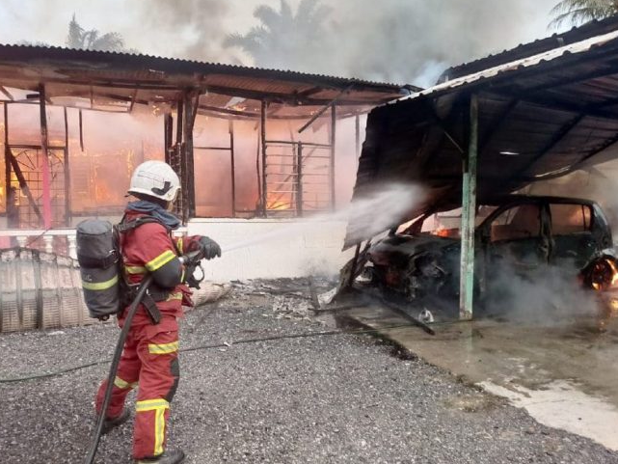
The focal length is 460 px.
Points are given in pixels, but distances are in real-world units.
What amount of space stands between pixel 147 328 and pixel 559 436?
2.82 m

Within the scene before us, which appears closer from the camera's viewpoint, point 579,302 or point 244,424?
point 244,424

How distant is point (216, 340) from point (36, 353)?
6.24 ft

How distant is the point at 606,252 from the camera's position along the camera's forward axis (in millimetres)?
7892

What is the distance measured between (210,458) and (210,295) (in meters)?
4.48

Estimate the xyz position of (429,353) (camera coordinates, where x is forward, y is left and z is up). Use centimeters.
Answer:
(489, -129, -130)

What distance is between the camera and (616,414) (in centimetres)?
343

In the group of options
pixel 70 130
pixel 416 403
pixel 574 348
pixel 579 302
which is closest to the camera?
pixel 416 403

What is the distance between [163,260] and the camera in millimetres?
2752

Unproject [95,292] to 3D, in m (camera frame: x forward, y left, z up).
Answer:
(2.80, 1.30, -0.37)

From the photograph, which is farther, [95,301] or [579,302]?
[579,302]

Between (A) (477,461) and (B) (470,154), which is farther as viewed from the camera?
(B) (470,154)

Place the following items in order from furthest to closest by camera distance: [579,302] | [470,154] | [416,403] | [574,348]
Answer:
[579,302] > [470,154] > [574,348] > [416,403]

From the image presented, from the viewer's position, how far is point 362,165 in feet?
21.4

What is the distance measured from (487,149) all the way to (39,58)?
24.9 feet

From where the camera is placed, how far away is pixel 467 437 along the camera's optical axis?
3102mm

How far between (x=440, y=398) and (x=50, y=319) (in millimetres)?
4848

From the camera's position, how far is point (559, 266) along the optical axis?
23.6 feet

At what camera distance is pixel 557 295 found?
7214 millimetres

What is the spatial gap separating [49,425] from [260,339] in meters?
2.48

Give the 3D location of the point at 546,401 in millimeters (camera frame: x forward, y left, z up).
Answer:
(3659, -1900, -1358)

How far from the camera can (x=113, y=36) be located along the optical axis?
31.9m

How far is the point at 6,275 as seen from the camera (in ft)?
18.8
